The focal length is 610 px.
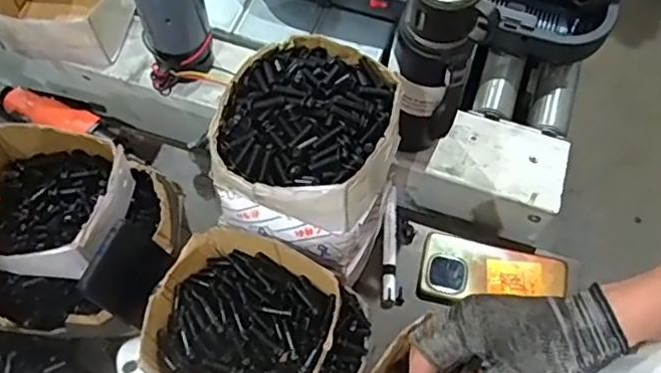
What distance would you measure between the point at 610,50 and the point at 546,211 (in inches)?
50.28

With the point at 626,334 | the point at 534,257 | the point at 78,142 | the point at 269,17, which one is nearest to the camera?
the point at 626,334

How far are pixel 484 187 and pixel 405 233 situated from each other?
0.353ft

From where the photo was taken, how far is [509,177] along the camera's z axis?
2.312 feet

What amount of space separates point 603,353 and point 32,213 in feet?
1.772

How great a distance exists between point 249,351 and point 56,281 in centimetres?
22.2

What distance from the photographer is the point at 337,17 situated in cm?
81.0

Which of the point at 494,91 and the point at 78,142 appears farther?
the point at 494,91

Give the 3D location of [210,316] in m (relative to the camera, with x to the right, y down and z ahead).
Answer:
(-0.108, 0.117, 0.548)

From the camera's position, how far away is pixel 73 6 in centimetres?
80.0

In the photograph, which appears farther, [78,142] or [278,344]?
[78,142]

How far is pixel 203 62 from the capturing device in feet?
2.420

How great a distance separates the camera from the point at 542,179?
70.3cm

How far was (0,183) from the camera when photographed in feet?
2.124

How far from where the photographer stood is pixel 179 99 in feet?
2.429

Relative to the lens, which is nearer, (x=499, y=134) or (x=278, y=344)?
(x=278, y=344)

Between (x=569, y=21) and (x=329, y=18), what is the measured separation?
0.308m

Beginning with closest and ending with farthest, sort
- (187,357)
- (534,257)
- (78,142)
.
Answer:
(187,357), (78,142), (534,257)

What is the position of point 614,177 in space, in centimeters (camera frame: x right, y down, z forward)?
(73.7, -2.3, 158.3)

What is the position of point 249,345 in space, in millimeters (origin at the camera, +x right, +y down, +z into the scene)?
(-73, 144, 552)

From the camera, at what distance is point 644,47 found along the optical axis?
1.815 meters

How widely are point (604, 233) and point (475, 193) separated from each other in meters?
0.965

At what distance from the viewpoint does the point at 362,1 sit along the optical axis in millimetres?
771
